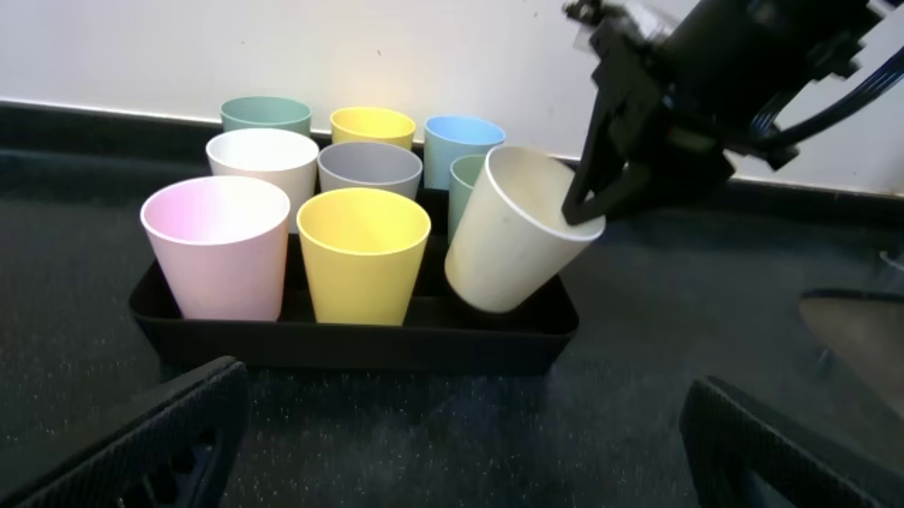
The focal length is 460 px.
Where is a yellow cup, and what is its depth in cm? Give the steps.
Pixel: (362, 225)
Edges: (360, 322), (364, 188)
Size in pixels = √((364 - 360)² + (322 - 188)²) = 134 px
Real size ≈ 8.6 cm
Depth = focal length × real size / size in pixels = 460 × 8.6 / 134 = 29.5 cm
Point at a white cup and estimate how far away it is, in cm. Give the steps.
Pixel: (264, 154)
Edges: (221, 134), (314, 185)
Size in pixels = √((314 - 221)² + (185 - 134)²) = 106 px
Real size ≈ 8.1 cm
Depth = focal length × real size / size in pixels = 460 × 8.1 / 106 = 35.2 cm
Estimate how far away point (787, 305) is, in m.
0.44
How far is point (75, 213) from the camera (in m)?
0.39
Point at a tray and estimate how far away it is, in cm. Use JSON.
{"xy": [454, 339], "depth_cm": 27.6}
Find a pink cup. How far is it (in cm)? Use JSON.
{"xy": [215, 219], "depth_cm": 28.6}
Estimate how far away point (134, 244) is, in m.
0.37
